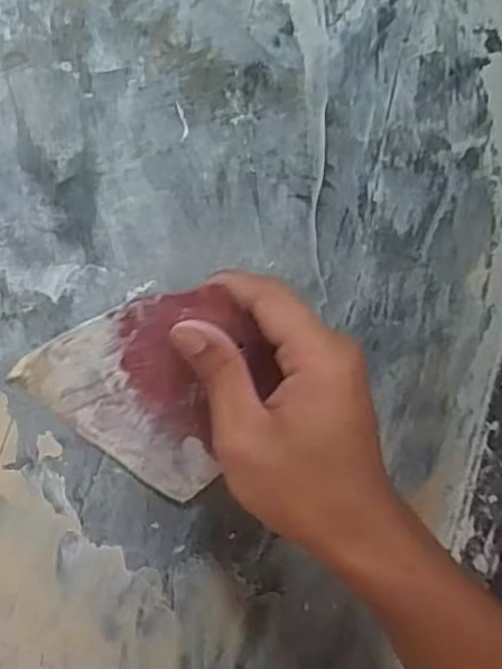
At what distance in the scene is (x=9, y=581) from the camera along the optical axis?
337 mm

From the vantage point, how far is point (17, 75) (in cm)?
27.2

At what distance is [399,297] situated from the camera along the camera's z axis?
40.7 cm

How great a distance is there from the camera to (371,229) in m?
0.38

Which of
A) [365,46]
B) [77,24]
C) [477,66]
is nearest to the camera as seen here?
[77,24]

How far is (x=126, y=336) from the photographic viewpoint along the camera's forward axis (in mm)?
306

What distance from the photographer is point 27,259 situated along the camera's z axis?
295mm

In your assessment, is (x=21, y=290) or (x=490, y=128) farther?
(x=490, y=128)

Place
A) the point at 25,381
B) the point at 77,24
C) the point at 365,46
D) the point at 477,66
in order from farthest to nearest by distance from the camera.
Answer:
the point at 477,66 → the point at 365,46 → the point at 25,381 → the point at 77,24

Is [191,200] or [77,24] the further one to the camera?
[191,200]

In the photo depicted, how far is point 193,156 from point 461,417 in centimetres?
26.0

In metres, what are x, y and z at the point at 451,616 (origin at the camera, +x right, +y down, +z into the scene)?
(0.083, 0.120, 0.288)

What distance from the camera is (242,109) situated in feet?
1.06

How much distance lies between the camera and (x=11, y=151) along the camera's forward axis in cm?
27.9

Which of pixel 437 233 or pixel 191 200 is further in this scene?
pixel 437 233

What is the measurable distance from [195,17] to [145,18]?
2.3 centimetres

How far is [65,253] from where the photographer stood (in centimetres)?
30.3

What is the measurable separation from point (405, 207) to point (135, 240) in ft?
0.52

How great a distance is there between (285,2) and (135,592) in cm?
31.9

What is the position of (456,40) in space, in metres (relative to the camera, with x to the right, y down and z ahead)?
(0.103, -0.150, 0.369)

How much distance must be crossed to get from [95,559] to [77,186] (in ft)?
0.66

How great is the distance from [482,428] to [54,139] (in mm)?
336

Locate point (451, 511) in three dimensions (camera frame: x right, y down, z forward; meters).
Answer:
(0.141, 0.127, 0.492)
